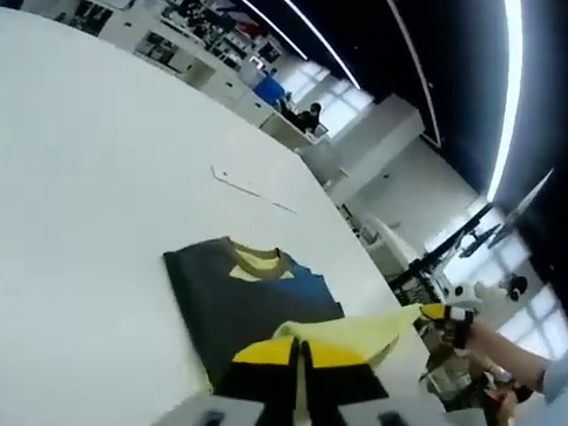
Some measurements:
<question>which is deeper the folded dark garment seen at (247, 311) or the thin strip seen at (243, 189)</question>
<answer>thin strip</answer>
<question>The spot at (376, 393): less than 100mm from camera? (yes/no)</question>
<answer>yes</answer>
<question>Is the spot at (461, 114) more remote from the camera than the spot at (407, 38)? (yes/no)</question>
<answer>yes</answer>
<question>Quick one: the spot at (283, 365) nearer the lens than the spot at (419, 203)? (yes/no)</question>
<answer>yes</answer>
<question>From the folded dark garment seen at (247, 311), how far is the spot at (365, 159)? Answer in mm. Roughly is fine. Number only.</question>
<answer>4321</answer>
